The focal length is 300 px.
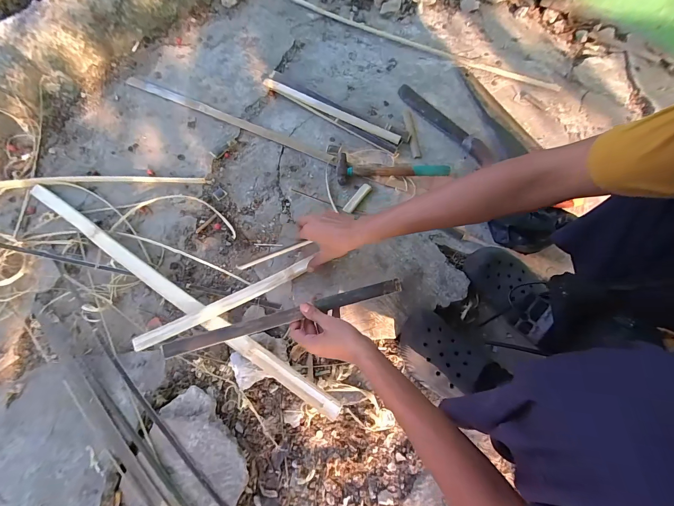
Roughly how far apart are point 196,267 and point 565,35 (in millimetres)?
1386

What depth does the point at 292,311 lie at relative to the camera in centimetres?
53.3

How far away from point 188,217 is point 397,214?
1.737ft

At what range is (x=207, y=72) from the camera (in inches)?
34.96

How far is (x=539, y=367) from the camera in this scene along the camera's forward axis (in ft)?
0.784

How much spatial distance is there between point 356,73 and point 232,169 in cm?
49.6

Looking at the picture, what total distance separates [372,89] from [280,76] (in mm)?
273

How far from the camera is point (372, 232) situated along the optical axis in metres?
0.495

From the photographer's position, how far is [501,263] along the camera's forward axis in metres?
0.643

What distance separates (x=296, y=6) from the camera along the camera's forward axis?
1.015 meters

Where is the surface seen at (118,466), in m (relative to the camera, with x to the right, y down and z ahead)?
(-0.383, 0.373, 0.523)

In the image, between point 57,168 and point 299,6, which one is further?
point 299,6

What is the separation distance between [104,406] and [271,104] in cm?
81.6

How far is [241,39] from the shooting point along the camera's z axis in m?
0.948

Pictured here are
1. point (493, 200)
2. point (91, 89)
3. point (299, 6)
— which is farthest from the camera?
point (299, 6)

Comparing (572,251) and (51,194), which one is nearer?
(572,251)

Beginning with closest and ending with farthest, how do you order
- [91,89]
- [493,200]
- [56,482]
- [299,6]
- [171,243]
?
[493,200], [56,482], [171,243], [91,89], [299,6]

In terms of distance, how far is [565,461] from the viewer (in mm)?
183

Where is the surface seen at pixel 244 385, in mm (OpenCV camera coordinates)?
(-179, 257, 579)

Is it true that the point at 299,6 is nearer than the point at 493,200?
No

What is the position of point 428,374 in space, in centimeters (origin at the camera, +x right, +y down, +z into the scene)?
(17.3, 22.9, 56.2)

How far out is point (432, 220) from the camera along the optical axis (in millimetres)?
451

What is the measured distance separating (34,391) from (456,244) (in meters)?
0.935
